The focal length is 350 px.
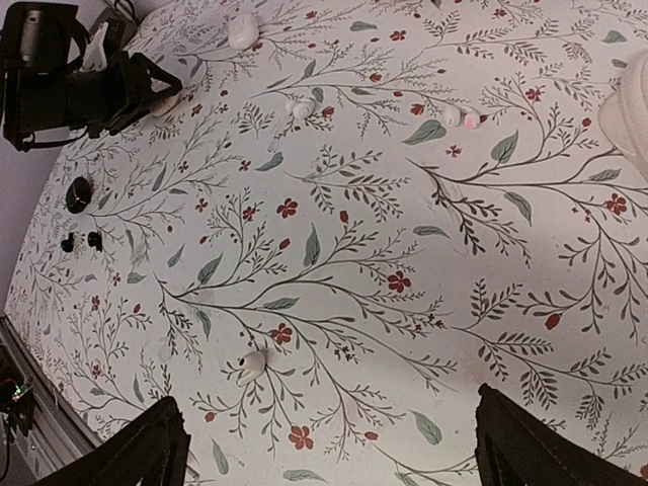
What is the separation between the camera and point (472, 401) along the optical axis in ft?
0.577

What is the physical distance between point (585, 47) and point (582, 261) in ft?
0.665

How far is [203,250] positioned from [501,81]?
28.8cm

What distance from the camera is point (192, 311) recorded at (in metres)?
0.270

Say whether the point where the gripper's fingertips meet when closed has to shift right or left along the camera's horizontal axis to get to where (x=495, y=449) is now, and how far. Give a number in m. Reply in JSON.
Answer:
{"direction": "right", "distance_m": 0.048}

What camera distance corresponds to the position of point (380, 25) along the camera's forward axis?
0.302 m

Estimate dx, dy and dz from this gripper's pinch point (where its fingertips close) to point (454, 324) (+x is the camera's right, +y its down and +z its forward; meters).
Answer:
(0.076, -0.002, 0.102)

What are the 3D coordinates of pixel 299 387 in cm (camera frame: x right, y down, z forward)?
(-1.8, 9.8, 21.7)

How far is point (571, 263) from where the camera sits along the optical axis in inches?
6.99

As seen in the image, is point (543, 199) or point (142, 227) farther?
point (142, 227)

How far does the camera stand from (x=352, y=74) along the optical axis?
0.290 meters

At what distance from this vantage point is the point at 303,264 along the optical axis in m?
0.246

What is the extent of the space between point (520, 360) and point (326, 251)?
0.485 ft

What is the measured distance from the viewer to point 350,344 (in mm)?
215

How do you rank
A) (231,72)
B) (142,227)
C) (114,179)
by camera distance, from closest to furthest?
1. (142,227)
2. (231,72)
3. (114,179)

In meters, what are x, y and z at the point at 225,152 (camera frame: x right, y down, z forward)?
(-0.096, -0.085, 0.316)

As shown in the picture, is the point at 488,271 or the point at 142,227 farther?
the point at 142,227

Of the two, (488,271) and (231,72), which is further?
(231,72)

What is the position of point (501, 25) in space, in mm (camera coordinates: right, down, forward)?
(165, -201, 252)

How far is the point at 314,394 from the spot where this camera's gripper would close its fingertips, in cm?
12.8

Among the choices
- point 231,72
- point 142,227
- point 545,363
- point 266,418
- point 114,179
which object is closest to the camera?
point 545,363

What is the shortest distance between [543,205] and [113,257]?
40.5cm

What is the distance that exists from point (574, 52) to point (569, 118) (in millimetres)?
82

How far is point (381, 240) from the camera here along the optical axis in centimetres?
23.0

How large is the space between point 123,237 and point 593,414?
1.451 ft

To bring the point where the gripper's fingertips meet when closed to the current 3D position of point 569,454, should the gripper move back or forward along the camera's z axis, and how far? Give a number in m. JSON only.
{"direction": "back", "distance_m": 0.041}

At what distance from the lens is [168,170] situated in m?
0.343
